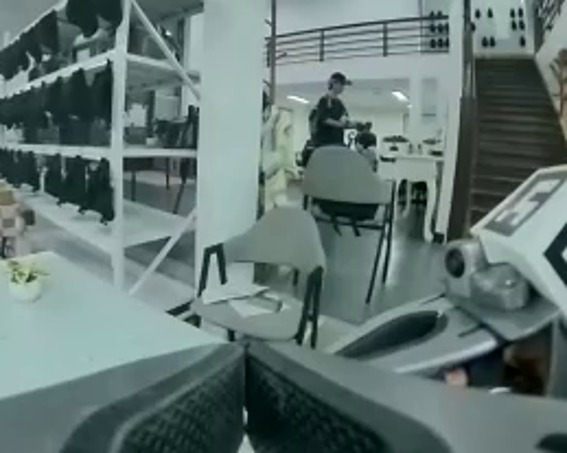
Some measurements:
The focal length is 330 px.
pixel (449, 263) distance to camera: 0.7 ft
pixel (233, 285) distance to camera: 5.0 ft
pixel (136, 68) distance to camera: 4.5 ft
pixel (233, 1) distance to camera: 4.6 ft
